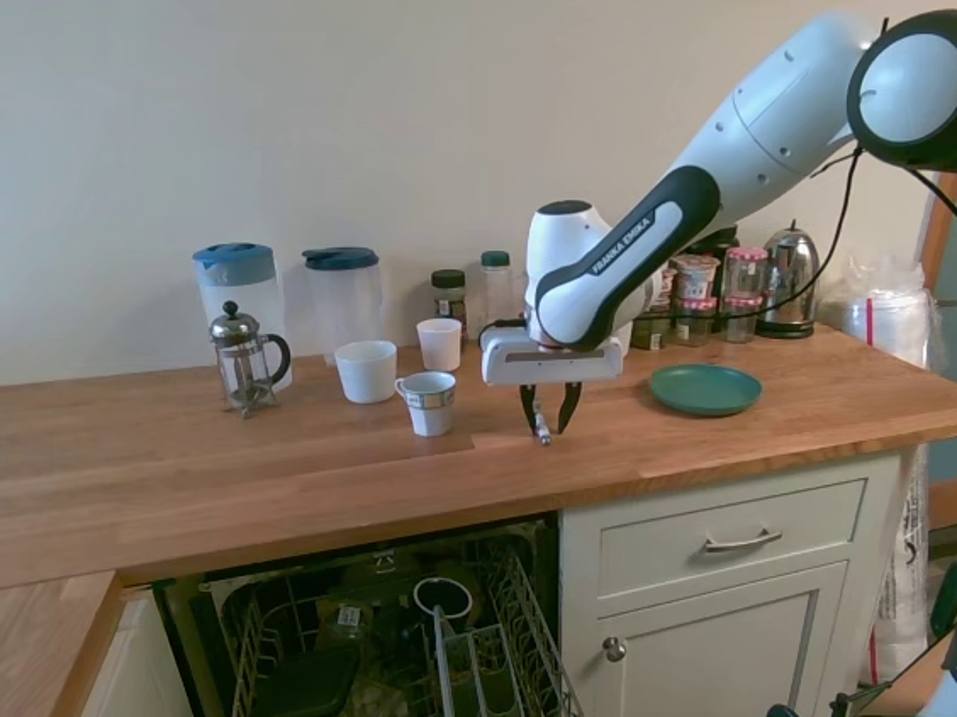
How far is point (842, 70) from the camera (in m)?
0.547
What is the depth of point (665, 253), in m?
0.661
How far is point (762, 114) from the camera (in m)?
0.589
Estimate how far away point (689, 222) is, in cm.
63.8
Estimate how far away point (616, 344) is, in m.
0.926
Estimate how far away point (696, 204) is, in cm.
62.9
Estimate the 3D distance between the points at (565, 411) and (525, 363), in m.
0.112
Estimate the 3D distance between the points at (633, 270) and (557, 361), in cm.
27.3
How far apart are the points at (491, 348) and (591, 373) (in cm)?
15.0
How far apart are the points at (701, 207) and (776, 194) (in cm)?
7.8
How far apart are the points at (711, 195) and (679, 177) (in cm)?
3.5
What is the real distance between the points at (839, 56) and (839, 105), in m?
0.038
